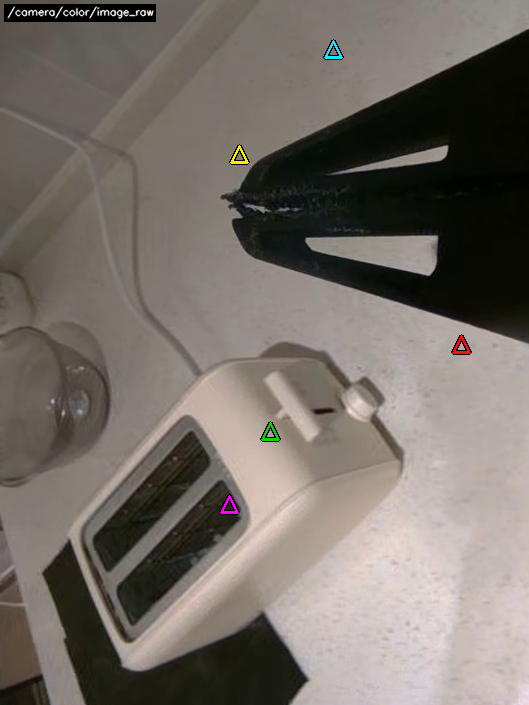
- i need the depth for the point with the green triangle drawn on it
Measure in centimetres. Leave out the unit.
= 41.9
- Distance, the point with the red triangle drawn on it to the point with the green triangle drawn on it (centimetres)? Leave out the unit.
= 18.7
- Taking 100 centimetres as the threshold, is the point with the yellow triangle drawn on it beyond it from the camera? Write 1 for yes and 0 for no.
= 0
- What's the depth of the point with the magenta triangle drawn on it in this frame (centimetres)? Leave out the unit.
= 42.7
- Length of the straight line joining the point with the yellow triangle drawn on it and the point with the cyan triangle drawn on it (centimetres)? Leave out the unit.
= 14.7
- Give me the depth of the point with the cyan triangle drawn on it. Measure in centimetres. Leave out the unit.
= 59.3
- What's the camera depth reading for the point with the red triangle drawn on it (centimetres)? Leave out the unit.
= 50.3
